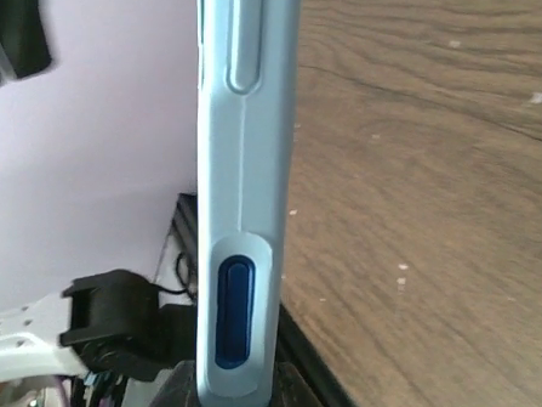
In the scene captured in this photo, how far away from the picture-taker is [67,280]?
70.5 cm

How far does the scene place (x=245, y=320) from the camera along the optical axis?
7.2 centimetres

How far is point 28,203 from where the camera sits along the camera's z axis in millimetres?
643

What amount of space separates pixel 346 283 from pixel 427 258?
7.3 cm

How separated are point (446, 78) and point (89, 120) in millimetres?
502

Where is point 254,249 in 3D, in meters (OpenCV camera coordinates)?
(-0.003, 0.007, 0.068)

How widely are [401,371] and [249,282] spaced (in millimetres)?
226

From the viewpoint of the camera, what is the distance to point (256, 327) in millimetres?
72

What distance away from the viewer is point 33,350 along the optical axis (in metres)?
0.369

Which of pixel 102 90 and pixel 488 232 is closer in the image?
pixel 488 232

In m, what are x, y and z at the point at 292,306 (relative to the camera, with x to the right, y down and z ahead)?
(0.017, 0.083, 0.379)

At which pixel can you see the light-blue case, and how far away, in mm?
(249,171), 65 mm

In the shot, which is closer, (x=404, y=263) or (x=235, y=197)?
(x=235, y=197)

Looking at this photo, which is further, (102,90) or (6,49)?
(102,90)

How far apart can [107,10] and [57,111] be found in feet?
0.481

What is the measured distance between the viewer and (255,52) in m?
0.061

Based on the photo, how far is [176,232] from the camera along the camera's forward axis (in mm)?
702

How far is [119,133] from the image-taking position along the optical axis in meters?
0.657
